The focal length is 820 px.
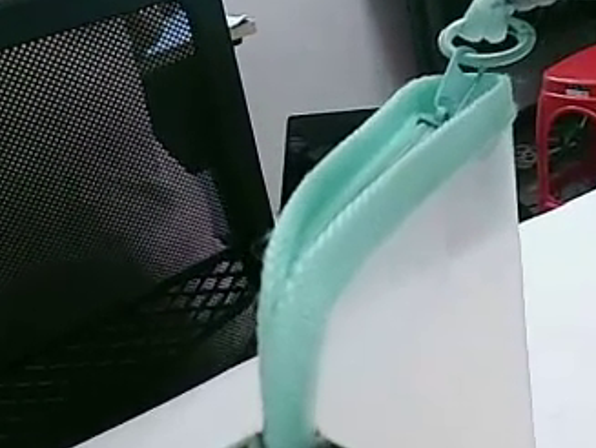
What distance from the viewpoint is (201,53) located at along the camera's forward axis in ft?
2.262

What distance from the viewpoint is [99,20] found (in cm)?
66.7

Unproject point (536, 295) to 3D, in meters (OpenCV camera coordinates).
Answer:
(0.126, 0.038, 0.428)

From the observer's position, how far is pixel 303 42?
248.7cm

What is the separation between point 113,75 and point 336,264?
59.2 centimetres

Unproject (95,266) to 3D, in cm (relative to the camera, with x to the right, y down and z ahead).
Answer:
(-18.2, 3.9, 74.9)

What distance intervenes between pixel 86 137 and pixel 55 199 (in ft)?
0.193

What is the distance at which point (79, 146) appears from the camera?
70.4 cm

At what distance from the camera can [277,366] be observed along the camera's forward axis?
12.3 cm

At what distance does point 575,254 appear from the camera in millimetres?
450

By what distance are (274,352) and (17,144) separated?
2.009 ft

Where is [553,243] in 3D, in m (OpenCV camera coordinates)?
(0.145, 0.011, 0.465)

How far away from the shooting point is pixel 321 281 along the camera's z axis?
12.4cm

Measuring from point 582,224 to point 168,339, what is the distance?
43.4 centimetres

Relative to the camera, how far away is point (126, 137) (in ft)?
2.332

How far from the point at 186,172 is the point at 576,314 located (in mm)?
435

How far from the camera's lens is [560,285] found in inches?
16.94

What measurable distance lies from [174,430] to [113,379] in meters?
0.338
